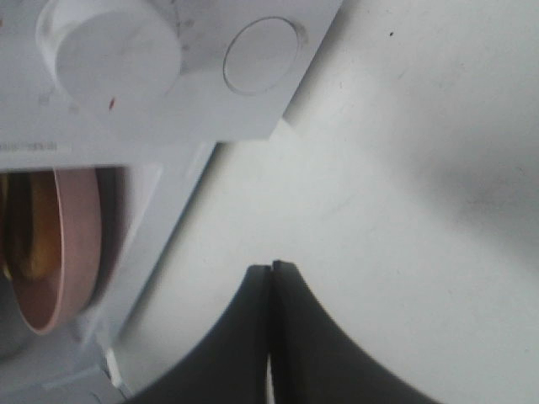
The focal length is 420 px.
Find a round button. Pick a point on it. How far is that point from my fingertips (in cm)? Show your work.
Where the fingertips would meet: pixel (270, 295), depth ≈ 12.0 cm
Round button: pixel (260, 54), depth ≈ 16.5 cm
Forward = object depth - fingertip depth = 16.5 - 12.0 = 4.5 cm
Right of the fingertips ≈ -0.4 cm
Down from the fingertips ≈ -8.3 cm
Distance = sqrt(forward^2 + right^2 + down^2) = sqrt(4.5^2 + (-0.4)^2 + (-8.3)^2) = 9.4 cm
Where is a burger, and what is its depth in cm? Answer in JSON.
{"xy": [21, 227], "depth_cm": 33.6}
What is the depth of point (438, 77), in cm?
16.2
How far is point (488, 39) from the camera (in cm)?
14.7
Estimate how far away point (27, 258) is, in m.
0.334
